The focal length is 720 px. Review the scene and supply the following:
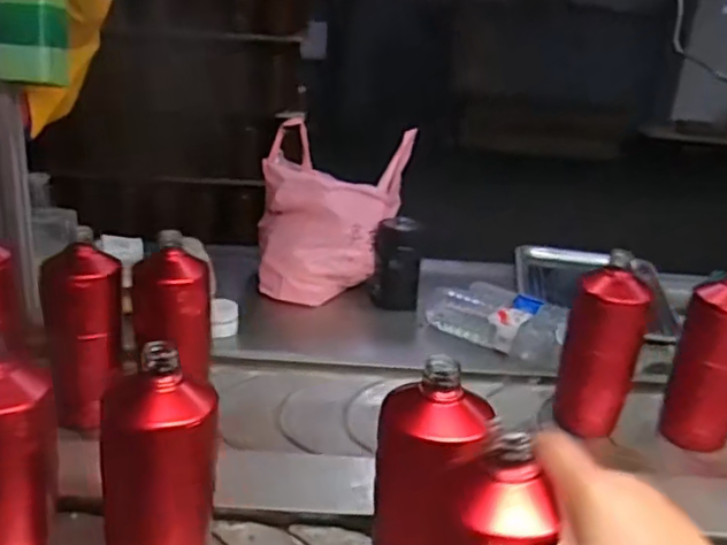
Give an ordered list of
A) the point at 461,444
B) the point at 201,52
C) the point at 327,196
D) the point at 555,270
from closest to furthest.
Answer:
the point at 461,444 < the point at 327,196 < the point at 555,270 < the point at 201,52

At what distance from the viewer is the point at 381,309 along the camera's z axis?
1.19m

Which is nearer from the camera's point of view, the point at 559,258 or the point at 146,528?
the point at 146,528

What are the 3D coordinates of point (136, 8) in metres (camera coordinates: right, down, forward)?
(-0.587, -0.683, 1.829)

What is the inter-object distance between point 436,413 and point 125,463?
22.1cm

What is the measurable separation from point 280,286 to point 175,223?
936mm

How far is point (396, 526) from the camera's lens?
0.52 metres

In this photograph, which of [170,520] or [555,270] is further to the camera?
[555,270]

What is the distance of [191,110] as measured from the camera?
1.91 metres

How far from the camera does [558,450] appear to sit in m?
0.39

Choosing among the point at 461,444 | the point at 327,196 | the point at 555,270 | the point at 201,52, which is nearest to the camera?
the point at 461,444

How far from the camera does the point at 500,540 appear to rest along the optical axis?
14.30 inches

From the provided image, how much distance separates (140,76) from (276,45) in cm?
37.8

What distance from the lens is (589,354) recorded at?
808 mm

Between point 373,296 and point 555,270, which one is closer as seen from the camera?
point 373,296

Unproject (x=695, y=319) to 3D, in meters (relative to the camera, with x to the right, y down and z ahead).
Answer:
(0.363, 0.051, 0.809)

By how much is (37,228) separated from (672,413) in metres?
0.83

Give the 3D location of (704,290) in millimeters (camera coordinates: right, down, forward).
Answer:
(372, 19, 806)

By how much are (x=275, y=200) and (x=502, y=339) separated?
426mm

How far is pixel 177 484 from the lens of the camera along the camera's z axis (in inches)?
20.01

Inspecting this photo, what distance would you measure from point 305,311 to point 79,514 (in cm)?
59.9

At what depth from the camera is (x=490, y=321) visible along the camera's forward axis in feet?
3.49

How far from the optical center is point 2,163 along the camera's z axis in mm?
908
